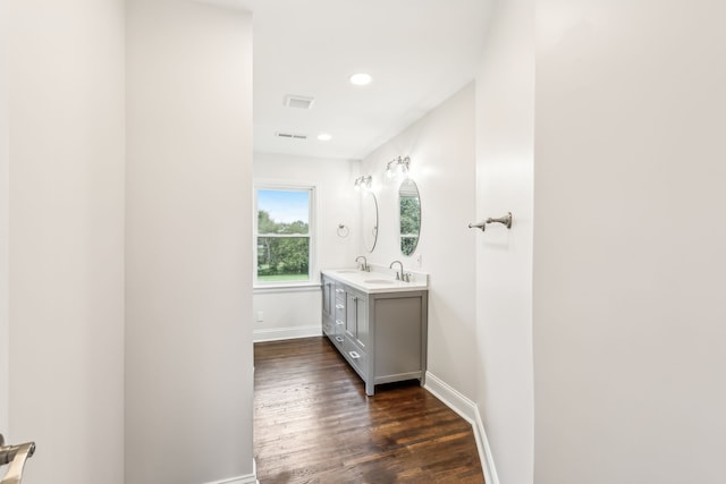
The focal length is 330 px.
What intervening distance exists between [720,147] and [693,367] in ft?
0.91

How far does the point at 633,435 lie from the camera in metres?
0.52

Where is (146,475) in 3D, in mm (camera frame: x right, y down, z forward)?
(-1017, 1100, 1553)

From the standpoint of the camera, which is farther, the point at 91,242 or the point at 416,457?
the point at 416,457

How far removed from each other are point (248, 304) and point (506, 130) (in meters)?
1.48

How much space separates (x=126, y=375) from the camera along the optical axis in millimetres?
1510

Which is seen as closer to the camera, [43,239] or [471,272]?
[43,239]

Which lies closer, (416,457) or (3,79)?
(3,79)

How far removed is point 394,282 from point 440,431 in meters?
1.46

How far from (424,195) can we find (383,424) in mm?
1955

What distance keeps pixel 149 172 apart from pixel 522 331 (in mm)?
1737

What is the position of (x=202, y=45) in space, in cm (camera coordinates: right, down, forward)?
(-79, -96, 162)

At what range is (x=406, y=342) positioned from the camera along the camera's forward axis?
2980 millimetres

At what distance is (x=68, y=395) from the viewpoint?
1.01 meters

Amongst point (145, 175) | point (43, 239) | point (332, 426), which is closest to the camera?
point (43, 239)

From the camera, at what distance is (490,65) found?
5.81ft

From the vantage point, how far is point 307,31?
186 cm

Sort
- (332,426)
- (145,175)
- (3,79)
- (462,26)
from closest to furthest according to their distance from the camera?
(3,79), (145,175), (462,26), (332,426)

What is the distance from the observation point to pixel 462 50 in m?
2.04

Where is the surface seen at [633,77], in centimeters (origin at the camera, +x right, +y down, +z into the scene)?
(43, -26, 52)

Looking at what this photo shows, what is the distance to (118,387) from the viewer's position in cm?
144

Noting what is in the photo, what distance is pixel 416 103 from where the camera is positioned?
112 inches

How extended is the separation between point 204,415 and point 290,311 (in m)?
2.85
